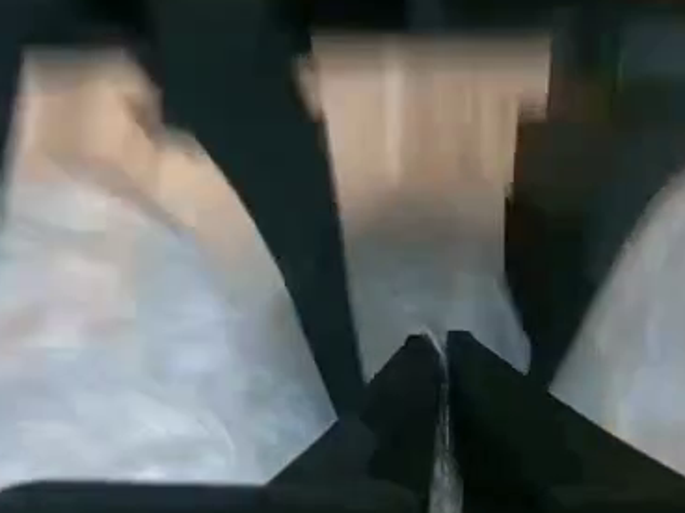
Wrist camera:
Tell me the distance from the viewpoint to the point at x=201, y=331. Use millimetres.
Roughly 259 mm
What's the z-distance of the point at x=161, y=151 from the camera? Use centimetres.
Roughly 28.9 cm
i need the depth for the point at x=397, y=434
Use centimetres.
Roughly 6.7 cm
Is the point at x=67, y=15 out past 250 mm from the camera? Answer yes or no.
No
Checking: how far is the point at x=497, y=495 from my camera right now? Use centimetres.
Roughly 7.1 cm
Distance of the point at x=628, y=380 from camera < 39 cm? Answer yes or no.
Yes
